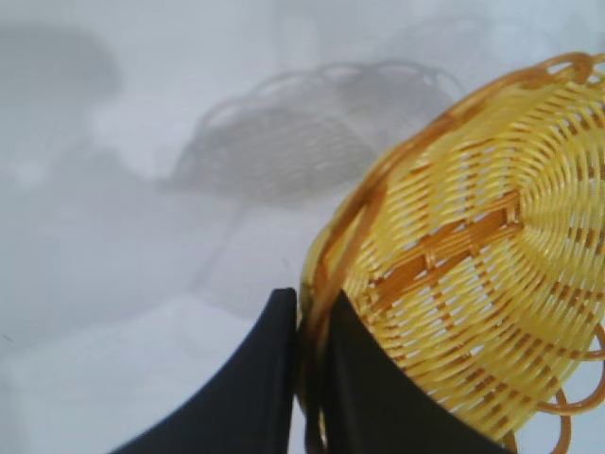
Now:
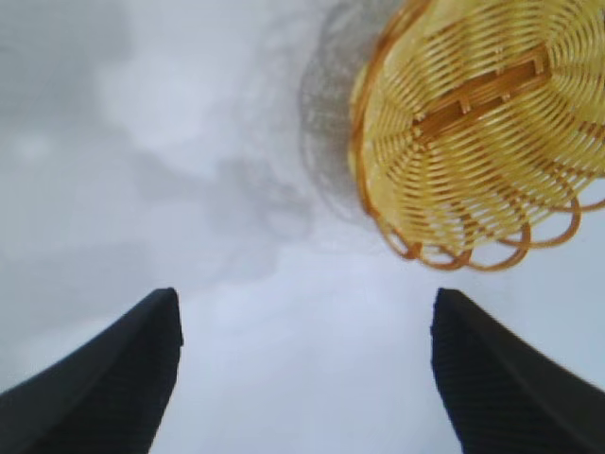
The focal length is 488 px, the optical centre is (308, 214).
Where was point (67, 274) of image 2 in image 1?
out of view
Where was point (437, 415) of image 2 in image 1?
out of view
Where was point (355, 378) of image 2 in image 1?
out of view
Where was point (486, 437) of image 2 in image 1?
on the gripper
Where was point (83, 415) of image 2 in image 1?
on the gripper
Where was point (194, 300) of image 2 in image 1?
out of view
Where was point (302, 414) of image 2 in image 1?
out of view
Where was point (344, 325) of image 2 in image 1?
out of view
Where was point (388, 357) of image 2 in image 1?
out of view
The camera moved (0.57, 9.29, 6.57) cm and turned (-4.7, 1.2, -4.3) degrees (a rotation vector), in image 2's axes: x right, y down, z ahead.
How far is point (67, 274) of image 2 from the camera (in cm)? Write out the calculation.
Same point in image 1: out of view, so can't triangulate
Depth by eye ≈ 20.1 cm
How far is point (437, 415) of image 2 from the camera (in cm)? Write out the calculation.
Same point in image 1: out of view, so can't triangulate
Depth by eye ≈ 29.4 cm
